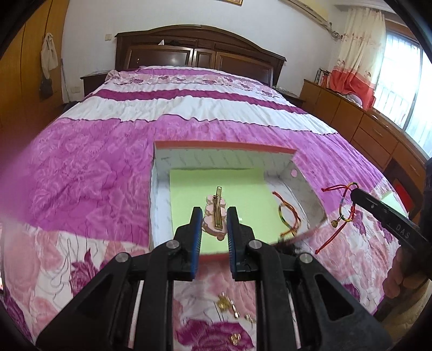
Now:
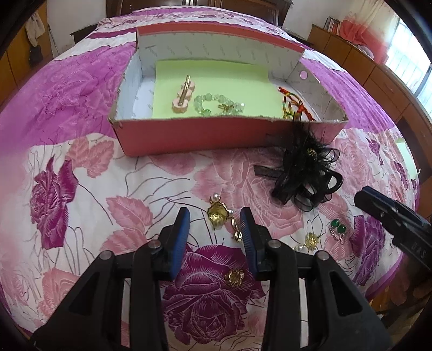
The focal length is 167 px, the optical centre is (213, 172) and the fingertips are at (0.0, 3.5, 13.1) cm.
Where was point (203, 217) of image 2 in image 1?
[214, 306]
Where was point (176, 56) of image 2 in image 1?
[187, 166]
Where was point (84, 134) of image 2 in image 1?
[118, 240]
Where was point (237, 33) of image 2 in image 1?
[238, 147]
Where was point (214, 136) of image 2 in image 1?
[222, 257]
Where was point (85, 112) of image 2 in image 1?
[111, 210]
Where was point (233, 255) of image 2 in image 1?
[234, 326]
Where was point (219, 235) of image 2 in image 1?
[225, 316]
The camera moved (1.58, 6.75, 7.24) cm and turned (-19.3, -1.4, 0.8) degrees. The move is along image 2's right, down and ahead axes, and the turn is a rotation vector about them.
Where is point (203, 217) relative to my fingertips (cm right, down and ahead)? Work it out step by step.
In image 1: (214, 306)
Lens distortion: too large to triangulate
Depth by eye ≈ 12.7 cm
Right of the camera = (x − centre x) × depth / focal length = (203 − 213) × 12.7 / 167 = -0.8 cm
Down from the camera = (y − centre y) × depth / focal length = (217 − 172) × 12.7 / 167 = 3.4 cm
Offset = (right, down, depth) − fingertips = (-0.8, 3.4, 12.7) − (0.0, 3.5, 13.1) = (-0.8, -0.1, -0.4) cm
Between the fingers? yes
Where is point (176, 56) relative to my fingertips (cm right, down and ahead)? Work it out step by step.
In image 1: (187, 166)
Lens distortion: too large to triangulate
Depth by eye ≈ 20.0 cm
Right of the camera ≈ -5.4 cm
Down from the camera ≈ -17.4 cm
Offset = (right, down, depth) − fingertips = (-5.4, -17.4, 20.0) − (0.0, 3.5, 13.1) = (-5.4, -20.9, 6.9) cm
Between the fingers? no
